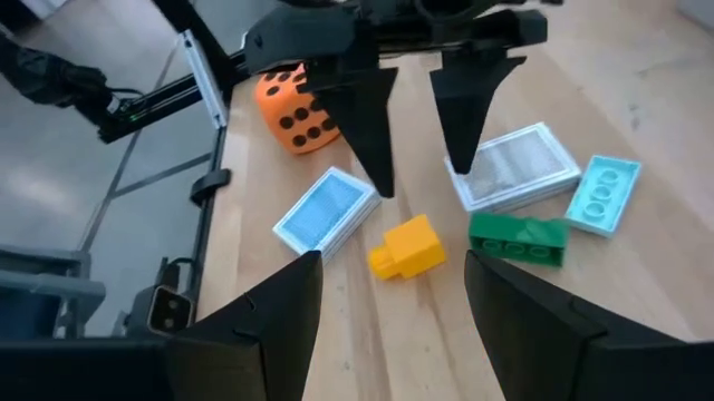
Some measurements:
Relative to the green brick near (527, 240), is the camera's pointing error a rightward one? Format: JSON
=> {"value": "no"}
If the yellow brick near (409, 254) were spun around to face directly toward the green brick near (527, 240), which side of the picture would it be facing, left or right? Format: JSON
=> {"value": "right"}
